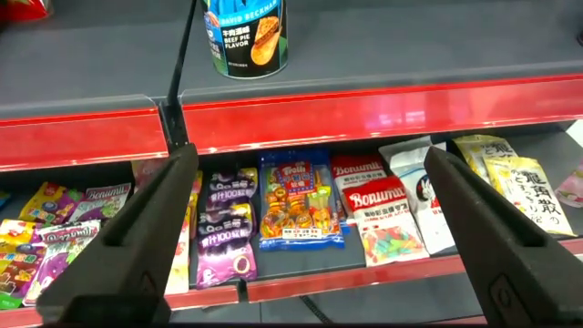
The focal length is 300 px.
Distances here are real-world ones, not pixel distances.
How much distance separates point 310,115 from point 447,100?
0.370 ft

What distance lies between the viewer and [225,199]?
2.087 feet

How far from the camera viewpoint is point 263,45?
0.728 ft

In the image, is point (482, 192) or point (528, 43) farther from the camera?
point (528, 43)

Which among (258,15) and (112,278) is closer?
(112,278)

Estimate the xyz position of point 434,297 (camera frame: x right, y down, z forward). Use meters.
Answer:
(0.446, 0.387, 0.911)

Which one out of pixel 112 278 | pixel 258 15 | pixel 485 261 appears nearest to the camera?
pixel 112 278

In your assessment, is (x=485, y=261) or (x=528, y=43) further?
(x=528, y=43)

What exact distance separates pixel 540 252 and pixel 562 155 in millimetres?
895

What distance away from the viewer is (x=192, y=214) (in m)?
0.613

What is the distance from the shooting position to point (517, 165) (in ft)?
2.225

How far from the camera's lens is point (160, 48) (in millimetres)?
279

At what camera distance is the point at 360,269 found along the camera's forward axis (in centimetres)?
56.0

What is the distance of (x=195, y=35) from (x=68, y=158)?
6.29 inches

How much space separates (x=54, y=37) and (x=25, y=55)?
0.115 feet

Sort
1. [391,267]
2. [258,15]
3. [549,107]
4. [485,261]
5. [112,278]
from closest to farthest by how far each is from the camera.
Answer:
[112,278]
[485,261]
[258,15]
[549,107]
[391,267]

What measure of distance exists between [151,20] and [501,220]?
0.361 metres

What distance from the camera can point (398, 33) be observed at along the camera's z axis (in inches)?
11.37

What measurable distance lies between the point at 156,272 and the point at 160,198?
2.3 centimetres

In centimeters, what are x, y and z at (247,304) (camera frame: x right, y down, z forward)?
(-12.3, 39.5, 88.3)

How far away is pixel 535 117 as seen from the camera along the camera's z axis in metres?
0.254

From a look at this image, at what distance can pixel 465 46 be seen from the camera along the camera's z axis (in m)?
0.270

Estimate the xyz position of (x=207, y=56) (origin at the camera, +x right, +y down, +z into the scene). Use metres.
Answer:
(-0.074, -0.104, 0.267)
